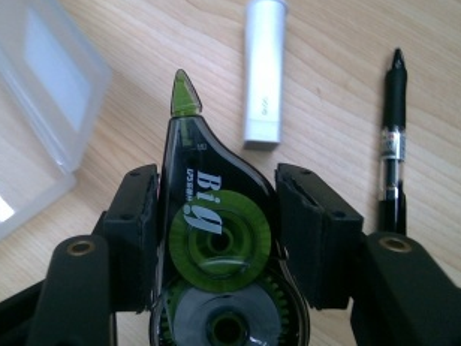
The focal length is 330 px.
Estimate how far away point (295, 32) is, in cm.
21.3
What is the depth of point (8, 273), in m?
0.180
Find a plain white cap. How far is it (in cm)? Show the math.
Location: (265, 68)
Opposite edges: (245, 71), (281, 73)
Size in the image = sqrt((281 - 245)^2 + (73 - 71)^2) = 36 px
Real size ≈ 2.0 cm
Depth = focal length * real size / size in the image = 330 * 2.0 / 36 = 18.3 cm
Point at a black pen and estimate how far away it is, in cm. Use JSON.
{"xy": [392, 135], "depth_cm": 18.4}
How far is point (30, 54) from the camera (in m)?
0.215
